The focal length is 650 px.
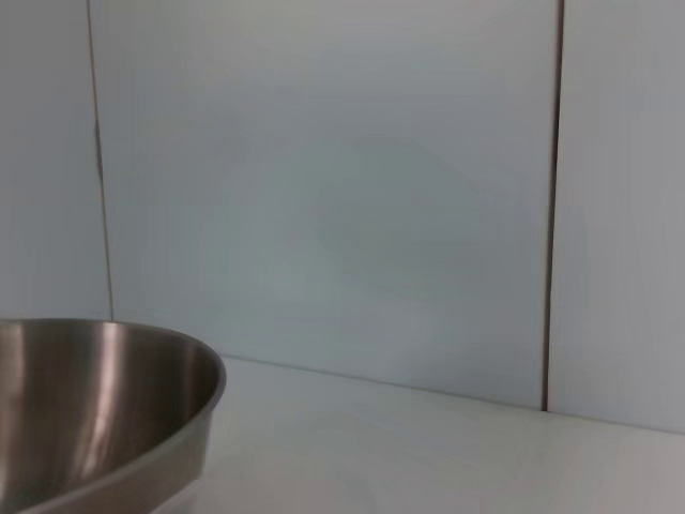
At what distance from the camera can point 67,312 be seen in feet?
2.106
